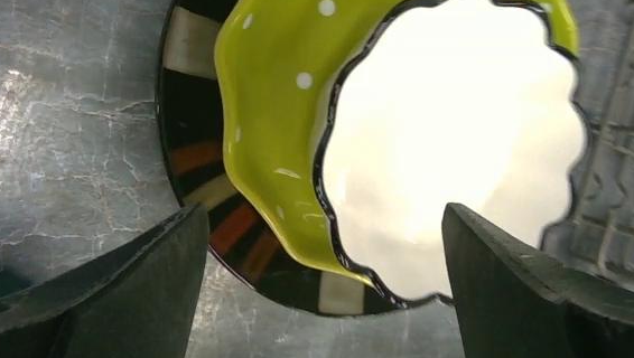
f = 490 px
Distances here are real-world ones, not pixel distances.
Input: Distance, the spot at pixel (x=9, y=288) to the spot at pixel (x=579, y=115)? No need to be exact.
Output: My estimate is 10 in.
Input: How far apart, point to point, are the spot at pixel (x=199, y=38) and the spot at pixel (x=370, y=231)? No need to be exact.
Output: I'd say 4 in.
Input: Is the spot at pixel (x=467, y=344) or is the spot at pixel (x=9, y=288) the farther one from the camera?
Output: I think the spot at pixel (x=9, y=288).
